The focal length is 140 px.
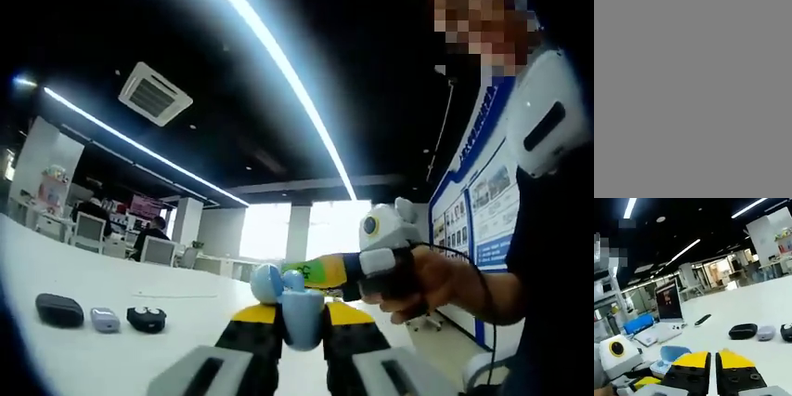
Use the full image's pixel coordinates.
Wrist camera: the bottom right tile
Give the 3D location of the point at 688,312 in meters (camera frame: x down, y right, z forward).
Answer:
(0.121, -0.040, 1.085)

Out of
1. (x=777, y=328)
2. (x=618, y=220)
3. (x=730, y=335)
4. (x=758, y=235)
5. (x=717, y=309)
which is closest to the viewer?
(x=777, y=328)

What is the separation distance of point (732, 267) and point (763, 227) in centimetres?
195.8

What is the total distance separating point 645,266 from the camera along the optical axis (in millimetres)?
5220

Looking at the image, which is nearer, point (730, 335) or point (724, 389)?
point (724, 389)

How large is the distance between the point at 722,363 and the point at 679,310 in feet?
2.293

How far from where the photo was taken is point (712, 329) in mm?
568

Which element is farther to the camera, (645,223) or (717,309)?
(645,223)

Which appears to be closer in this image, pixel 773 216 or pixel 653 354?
pixel 653 354

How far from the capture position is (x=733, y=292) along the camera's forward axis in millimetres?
1144

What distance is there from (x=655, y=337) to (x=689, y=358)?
2.147 feet

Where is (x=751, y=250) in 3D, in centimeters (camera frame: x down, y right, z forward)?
(-177.8, 223.3, 504.5)

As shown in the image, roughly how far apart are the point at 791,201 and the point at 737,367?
5.646m

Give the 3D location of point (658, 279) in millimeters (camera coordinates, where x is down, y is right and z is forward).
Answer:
(-661, -1369, 5557)

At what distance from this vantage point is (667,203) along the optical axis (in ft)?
8.086

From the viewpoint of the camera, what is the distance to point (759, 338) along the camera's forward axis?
33.7cm

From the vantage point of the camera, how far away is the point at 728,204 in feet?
10.081

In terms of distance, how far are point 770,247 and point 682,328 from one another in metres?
4.972

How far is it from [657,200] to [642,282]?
3796 millimetres

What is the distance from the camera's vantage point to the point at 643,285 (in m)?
5.631

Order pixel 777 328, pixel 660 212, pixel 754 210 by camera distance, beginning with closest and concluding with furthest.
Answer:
pixel 777 328 < pixel 660 212 < pixel 754 210

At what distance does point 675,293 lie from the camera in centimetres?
78.6

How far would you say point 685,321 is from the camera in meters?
0.777
